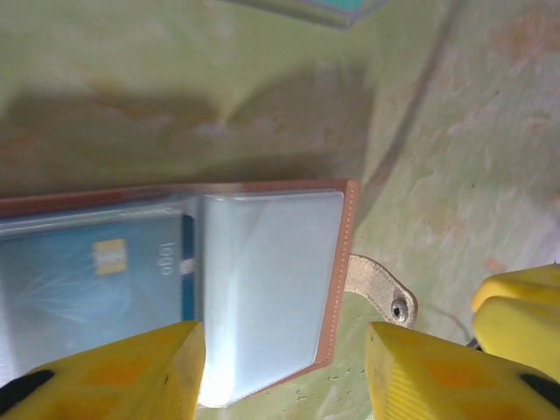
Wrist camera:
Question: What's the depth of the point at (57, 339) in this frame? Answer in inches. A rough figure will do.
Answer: About 4 inches

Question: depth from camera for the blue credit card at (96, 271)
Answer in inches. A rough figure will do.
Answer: About 4 inches

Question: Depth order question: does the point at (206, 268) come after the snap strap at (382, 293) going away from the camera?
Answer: No

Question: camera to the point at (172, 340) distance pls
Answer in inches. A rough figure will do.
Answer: About 3 inches

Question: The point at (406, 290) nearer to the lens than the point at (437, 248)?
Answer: Yes

